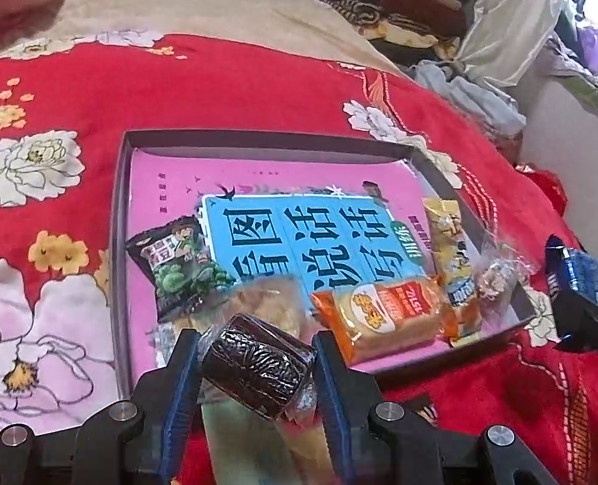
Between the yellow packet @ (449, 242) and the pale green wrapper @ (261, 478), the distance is 0.20 m.
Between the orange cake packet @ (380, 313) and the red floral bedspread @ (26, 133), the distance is 0.34 m.
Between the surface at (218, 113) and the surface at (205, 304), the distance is 0.27 m.
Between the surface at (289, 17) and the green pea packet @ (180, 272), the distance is 0.95 m.
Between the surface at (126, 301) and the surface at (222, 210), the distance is 0.11 m.
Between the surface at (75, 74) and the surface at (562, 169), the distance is 1.88 m.
